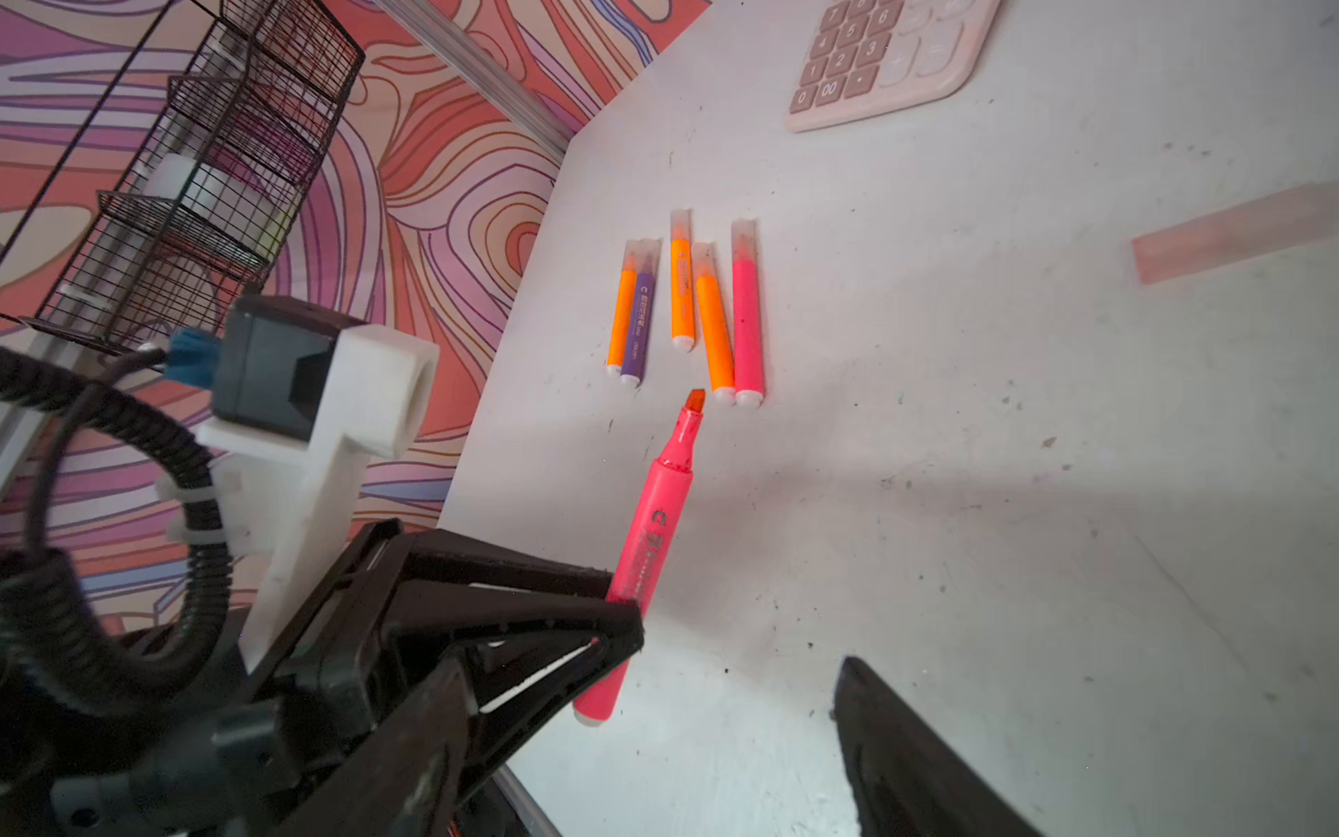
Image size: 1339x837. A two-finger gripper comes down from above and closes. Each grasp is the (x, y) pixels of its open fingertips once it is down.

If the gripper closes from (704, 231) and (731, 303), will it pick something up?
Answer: No

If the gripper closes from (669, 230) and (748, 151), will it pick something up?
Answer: No

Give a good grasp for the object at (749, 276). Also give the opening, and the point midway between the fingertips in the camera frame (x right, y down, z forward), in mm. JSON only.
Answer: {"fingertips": [[674, 365], [772, 280]], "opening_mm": 85, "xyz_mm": [51, -57, 310]}

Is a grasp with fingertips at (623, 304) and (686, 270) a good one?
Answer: No

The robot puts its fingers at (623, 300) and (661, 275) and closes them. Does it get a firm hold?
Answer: Yes

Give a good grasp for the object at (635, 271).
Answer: [[610, 324], [671, 278]]

